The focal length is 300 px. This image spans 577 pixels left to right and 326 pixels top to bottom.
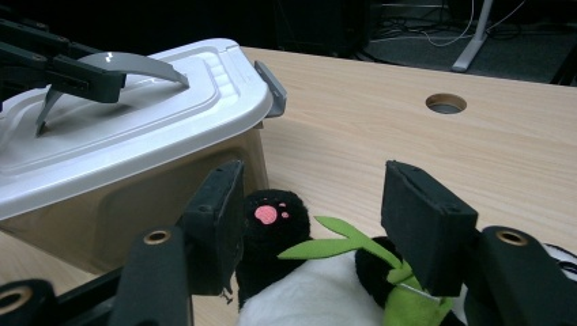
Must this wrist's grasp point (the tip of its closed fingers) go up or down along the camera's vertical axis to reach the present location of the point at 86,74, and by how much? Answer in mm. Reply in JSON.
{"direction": "up", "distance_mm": 67}

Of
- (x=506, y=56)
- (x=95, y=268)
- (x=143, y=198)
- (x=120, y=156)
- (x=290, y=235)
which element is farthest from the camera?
(x=506, y=56)

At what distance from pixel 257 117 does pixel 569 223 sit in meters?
0.277

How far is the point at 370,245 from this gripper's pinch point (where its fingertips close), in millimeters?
46

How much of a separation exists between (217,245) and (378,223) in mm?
232

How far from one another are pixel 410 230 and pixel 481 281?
22 mm

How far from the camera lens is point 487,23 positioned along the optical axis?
182.9cm

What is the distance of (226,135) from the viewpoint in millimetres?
215

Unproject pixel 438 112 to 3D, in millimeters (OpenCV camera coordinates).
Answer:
(206, -69, 402)

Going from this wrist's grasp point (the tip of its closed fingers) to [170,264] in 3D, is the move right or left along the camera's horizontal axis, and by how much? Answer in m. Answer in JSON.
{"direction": "left", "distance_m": 0.032}

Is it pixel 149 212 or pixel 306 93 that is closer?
pixel 149 212

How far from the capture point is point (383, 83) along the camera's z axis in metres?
0.454

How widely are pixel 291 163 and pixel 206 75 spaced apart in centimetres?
14.4

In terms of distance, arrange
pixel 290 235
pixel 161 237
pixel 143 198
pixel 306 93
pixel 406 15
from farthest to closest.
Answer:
pixel 406 15 → pixel 306 93 → pixel 143 198 → pixel 290 235 → pixel 161 237

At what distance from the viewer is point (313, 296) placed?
0.464 ft

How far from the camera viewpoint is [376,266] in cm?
13.5

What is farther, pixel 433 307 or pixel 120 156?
pixel 120 156

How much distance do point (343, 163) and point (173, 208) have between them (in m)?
0.189

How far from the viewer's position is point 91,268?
0.262 metres

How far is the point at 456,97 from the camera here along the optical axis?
0.404 metres

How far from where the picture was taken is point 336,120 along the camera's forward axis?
404 mm

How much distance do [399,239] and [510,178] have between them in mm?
275

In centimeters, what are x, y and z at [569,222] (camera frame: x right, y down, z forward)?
(24.0, 5.1, 25.0)

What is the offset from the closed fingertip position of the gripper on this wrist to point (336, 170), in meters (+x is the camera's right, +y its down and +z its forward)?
(0.047, 0.003, 0.225)

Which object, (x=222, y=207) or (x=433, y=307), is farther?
(x=433, y=307)

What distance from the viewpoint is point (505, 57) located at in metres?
1.619

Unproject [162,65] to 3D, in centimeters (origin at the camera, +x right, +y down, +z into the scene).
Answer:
(-10.3, -8.0, 24.3)
